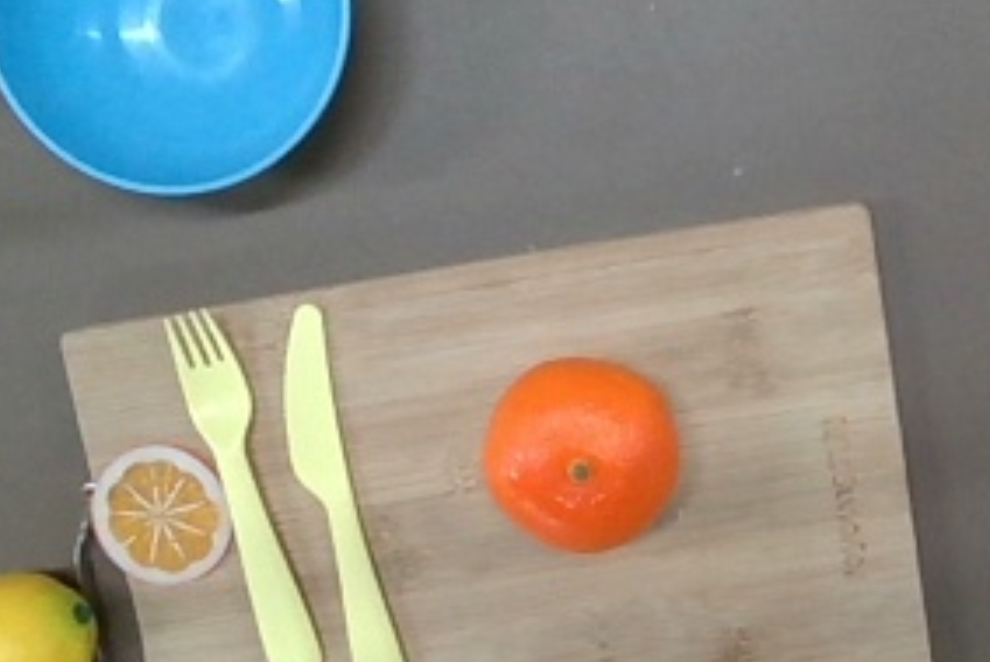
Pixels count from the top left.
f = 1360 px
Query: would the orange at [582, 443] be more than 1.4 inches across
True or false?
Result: true
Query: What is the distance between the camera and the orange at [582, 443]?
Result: About 20 inches.
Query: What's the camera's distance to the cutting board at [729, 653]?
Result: Its depth is about 22 inches.
